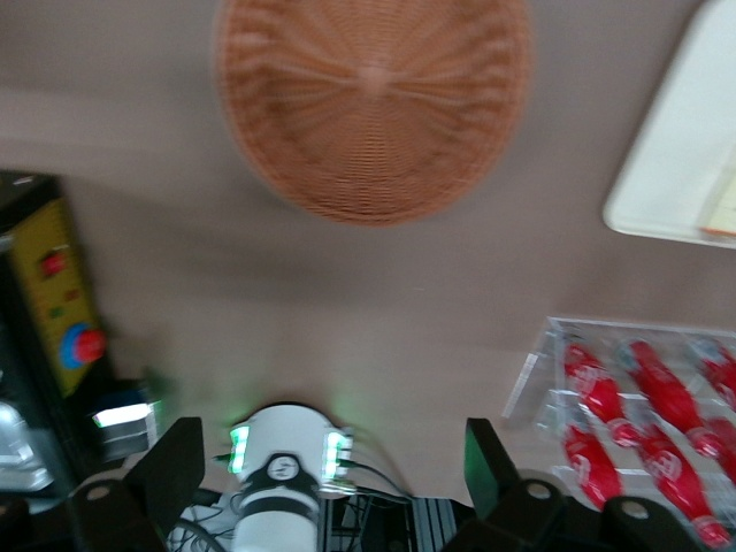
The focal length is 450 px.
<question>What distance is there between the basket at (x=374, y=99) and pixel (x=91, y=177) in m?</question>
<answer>0.342 meters</answer>
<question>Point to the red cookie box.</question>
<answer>not in this picture</answer>
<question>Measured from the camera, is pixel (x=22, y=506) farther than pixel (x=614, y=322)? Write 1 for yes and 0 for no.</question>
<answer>0</answer>
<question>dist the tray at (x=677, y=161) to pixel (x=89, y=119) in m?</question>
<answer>0.679 meters</answer>
